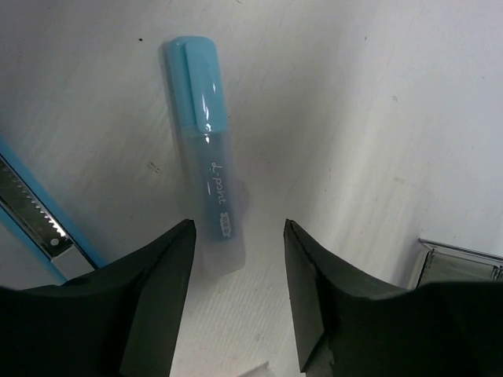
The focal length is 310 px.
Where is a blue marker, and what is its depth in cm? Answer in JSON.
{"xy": [192, 59], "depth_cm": 13.7}
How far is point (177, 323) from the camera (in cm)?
11.6
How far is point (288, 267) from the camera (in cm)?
13.1
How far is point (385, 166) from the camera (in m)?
0.236
